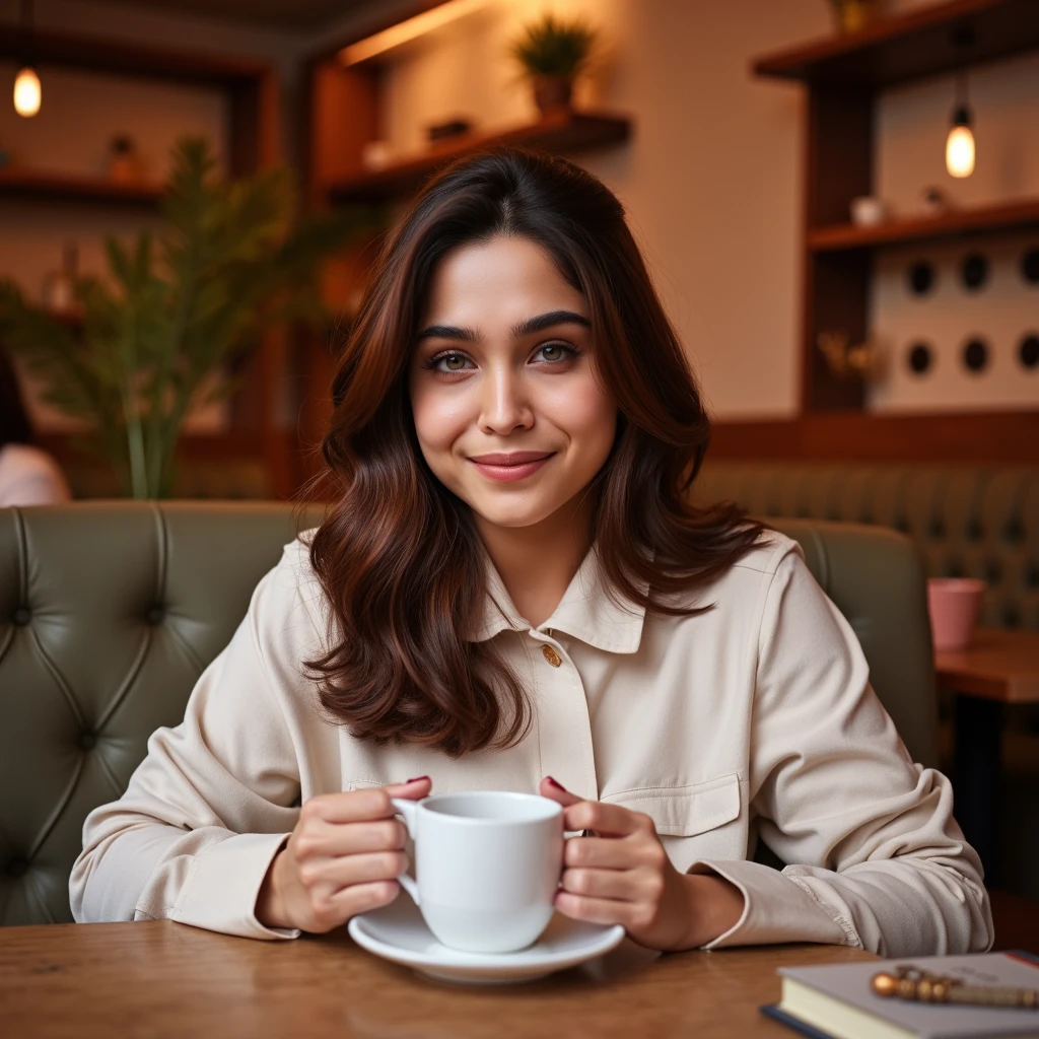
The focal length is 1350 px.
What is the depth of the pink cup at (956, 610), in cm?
254.7
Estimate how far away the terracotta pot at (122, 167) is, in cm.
689.5
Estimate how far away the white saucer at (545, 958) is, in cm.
85.8
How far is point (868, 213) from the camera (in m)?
4.40
